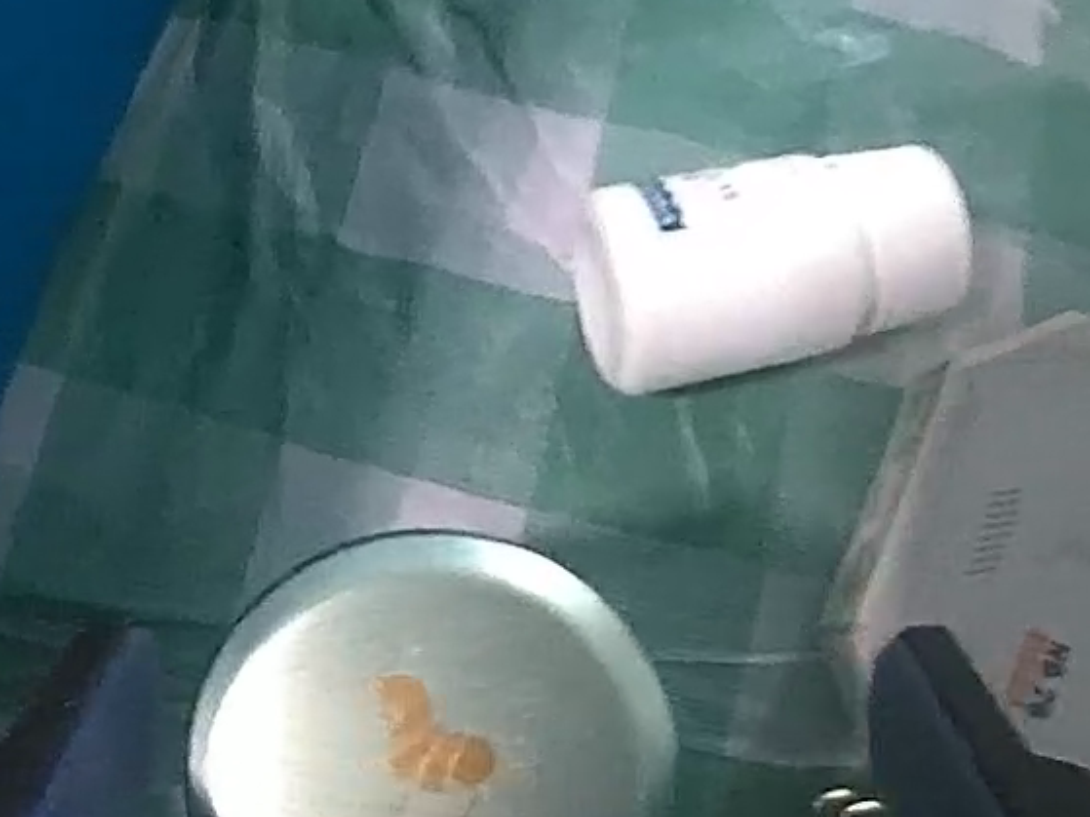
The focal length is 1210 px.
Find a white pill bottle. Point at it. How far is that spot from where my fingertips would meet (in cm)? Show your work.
Where the fingertips would meet: at (516, 665), depth ≈ 12.9 cm
White pill bottle: at (788, 256), depth ≈ 14.7 cm
Ahead = object depth - fingertip depth = 14.7 - 12.9 = 1.8 cm
Right of the fingertips ≈ 3.4 cm
Down from the fingertips ≈ -4.6 cm
Total distance = sqrt(ahead^2 + right^2 + down^2) = sqrt(1.8^2 + 3.4^2 + (-4.6)^2) = 6.0 cm
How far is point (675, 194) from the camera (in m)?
0.149
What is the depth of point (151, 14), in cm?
17.0
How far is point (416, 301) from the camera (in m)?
0.171
